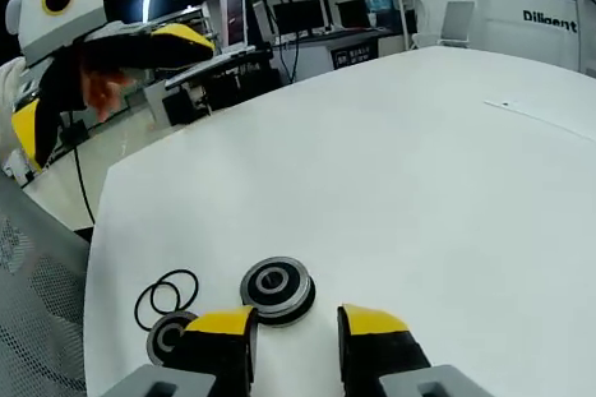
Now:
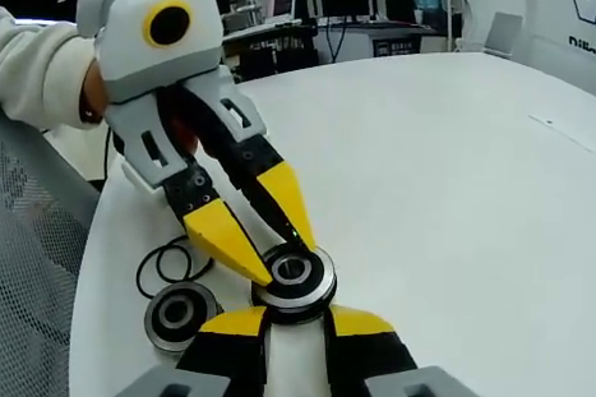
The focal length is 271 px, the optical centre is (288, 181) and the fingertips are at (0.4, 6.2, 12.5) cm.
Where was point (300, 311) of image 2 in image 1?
[280, 315]
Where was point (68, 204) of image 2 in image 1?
[60, 257]
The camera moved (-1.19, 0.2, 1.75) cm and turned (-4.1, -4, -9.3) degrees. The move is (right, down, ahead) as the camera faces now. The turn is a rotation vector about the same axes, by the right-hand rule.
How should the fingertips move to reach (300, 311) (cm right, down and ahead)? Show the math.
Same point in image 1: (280, 315)
Lens distortion: too large to triangulate
Estimated depth ≈ 11.4 cm
Right of the camera ≈ 0.5 cm
Down from the camera ≈ 6.0 cm
From the fingertips = (right, down, depth) - fingertips = (0.5, 6.0, 11.4) - (0.4, 6.2, 12.5) = (0.1, -0.2, -1.1) cm
Would the fingertips close on that exact spot? yes
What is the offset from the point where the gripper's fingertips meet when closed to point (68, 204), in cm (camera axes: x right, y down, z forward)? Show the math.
Same point in image 1: (60, 257)
Lens distortion: too large to triangulate
Estimated depth ≈ 22.0 cm
Right of the camera ≈ -23.9 cm
Down from the camera ≈ 2.6 cm
From the fingertips = (right, down, depth) - fingertips = (-23.9, 2.6, 22.0) - (0.4, 6.2, 12.5) = (-24.3, -3.6, 9.5) cm
Would the fingertips close on that exact spot? no
